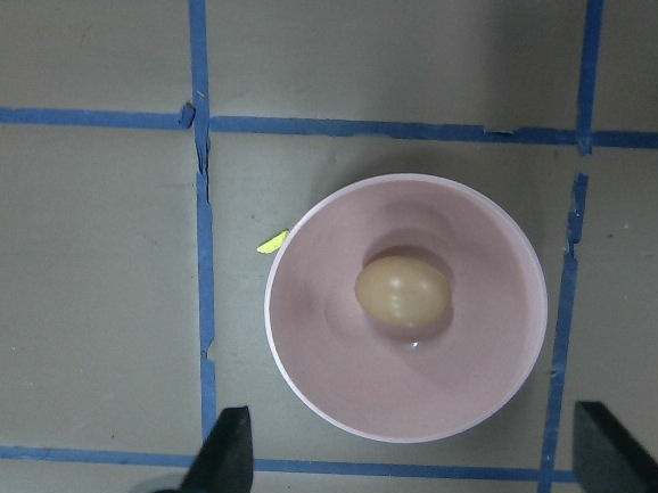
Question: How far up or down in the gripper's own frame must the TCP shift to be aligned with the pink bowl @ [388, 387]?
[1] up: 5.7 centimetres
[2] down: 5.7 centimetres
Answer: [2] down: 5.7 centimetres

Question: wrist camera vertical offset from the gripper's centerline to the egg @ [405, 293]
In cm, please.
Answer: up: 0.4 centimetres

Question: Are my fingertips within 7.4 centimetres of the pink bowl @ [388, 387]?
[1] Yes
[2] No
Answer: [2] No

